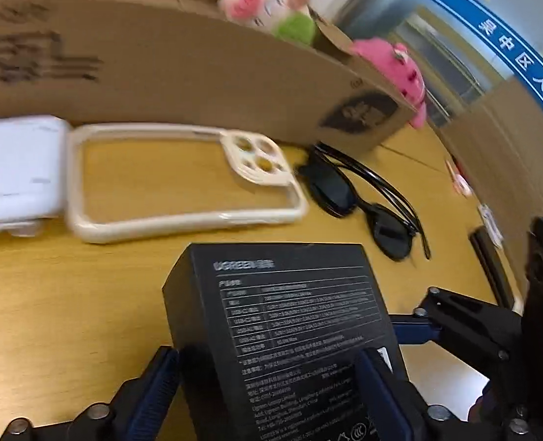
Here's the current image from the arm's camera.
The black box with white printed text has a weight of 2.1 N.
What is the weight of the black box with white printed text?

2.1 N

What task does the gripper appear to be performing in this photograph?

The gripper appears to be grasping a black box with printed text on it.

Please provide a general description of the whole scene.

A black box labelled UGREEN is positioned between the fingers of a black gripper in the foreground. Behind it lie a cream phone case, a pair of dark sunglasses and part of a white object. A brown cardboard box with colourful plush items stands at the top of the view.

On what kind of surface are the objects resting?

The objects are resting on a yellowish-brown tabletop with a wood-like appearance.

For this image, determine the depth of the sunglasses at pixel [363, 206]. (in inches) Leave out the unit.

10.3

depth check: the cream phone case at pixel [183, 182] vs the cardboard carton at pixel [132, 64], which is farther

cream phone case

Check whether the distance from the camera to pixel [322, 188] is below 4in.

No

